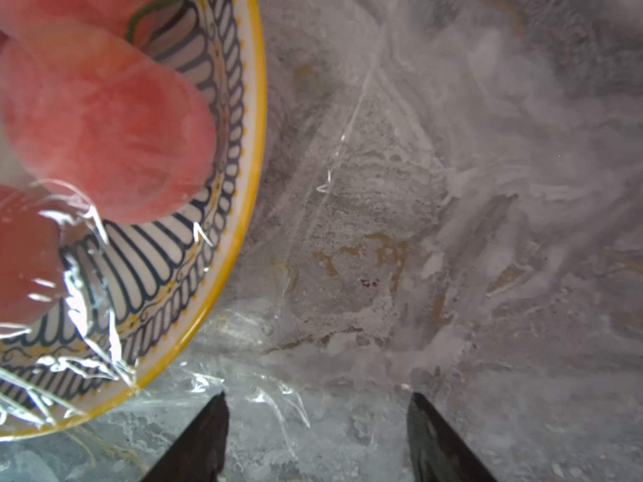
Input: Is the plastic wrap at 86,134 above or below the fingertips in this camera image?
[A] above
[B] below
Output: [A]
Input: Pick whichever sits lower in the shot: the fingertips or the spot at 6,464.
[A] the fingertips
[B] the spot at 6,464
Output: [B]
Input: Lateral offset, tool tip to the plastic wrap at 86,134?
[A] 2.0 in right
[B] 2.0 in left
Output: [B]
